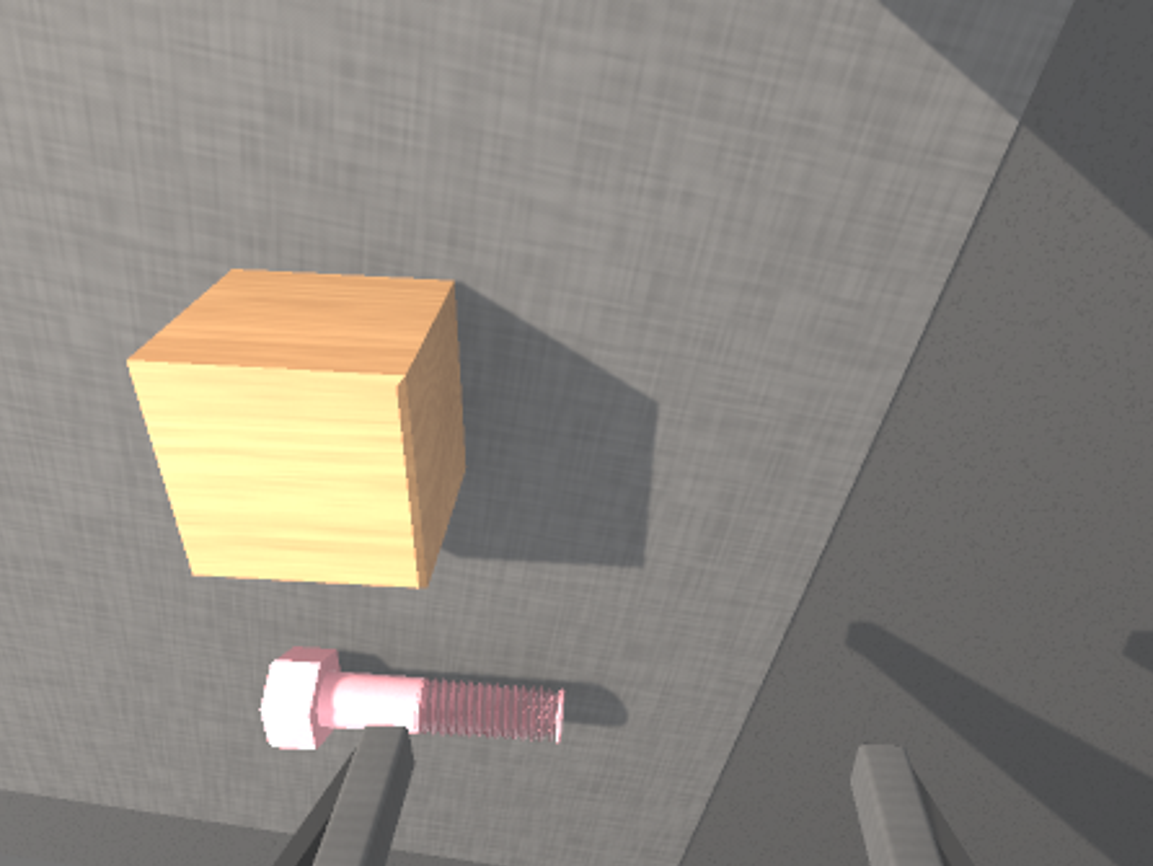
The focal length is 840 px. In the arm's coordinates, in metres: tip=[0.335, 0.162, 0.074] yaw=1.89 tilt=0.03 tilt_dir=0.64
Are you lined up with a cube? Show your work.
Cube: at (308, 425)
Where the gripper would land: (634, 420)
Offset right in the picture ≈ -0.057 m
Offset up in the picture ≈ 0.025 m
Picture right, in the arm's axes = (cos(yaw), sin(yaw)) = (cos(1.89), sin(1.89)) = (-0.314, 0.949)
Picture up, in the arm's axes = (-sin(yaw), cos(yaw)) = (-0.949, -0.314)
Move = offset right · picture right + offset up · picture up = -0.057 · (-0.314, 0.949) + 0.025 · (-0.949, -0.314) = (-0.006, -0.062) m
New position = tip + move = (0.335, 0.162) + (-0.006, -0.062) = (0.329, 0.100) m
Distance to move = √((-0.006)² + (-0.062)²) = 0.062 m
Lined up (within 0.02 m)? 0.062 ≥ 0.02, so no
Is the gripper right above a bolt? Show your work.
Bolt: at (414, 704)
Where the gripper would land: (634, 420)
Offset right in the picture ≈ -0.060 m
Offset up in the picture ≈ -0.081 m
Picture right, in the arm's axes = (cos(yaw), sin(yaw)) = (cos(1.89), sin(1.89)) = (-0.314, 0.949)
Picture up, in the arm's axes = (-sin(yaw), cos(yaw)) = (-0.949, -0.314)
Move = offset right · picture right + offset up · picture up = -0.060 · (-0.314, 0.949) + (-0.081) · (-0.949, -0.314) = (0.096, -0.032) m
New position = tip + move = (0.335, 0.162) + (0.096, -0.032) = (0.431, 0.130) m
Distance to move = √(0.096² + (-0.032)²) = 0.101 m
Lined up (within 0.02 m)? 0.101 ≥ 0.02, so no
